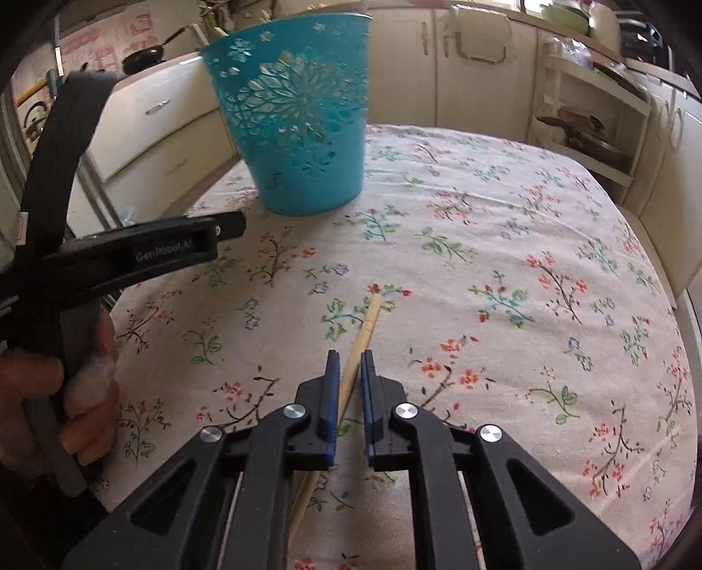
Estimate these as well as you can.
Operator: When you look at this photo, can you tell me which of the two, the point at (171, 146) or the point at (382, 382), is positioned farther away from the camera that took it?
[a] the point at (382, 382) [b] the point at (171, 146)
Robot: [b] the point at (171, 146)
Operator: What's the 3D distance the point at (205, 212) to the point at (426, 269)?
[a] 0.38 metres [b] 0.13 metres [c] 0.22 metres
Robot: [c] 0.22 metres
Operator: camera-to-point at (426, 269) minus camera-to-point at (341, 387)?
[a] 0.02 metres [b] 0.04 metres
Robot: [b] 0.04 metres
